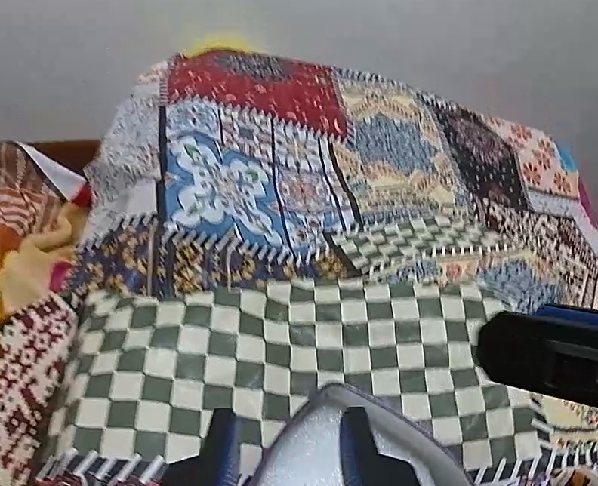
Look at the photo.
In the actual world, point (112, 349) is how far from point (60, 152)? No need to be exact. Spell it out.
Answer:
six hundred forty-eight millimetres
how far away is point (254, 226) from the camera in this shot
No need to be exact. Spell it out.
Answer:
four hundred thirty-one millimetres
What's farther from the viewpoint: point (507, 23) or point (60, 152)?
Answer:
point (507, 23)
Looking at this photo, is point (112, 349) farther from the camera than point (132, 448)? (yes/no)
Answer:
yes
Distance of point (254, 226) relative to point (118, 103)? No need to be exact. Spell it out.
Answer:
one thousand seventy-four millimetres
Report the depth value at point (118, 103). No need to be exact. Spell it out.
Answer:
one thousand two hundred eighty-seven millimetres
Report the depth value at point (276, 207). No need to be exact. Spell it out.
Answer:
four hundred eighty-one millimetres
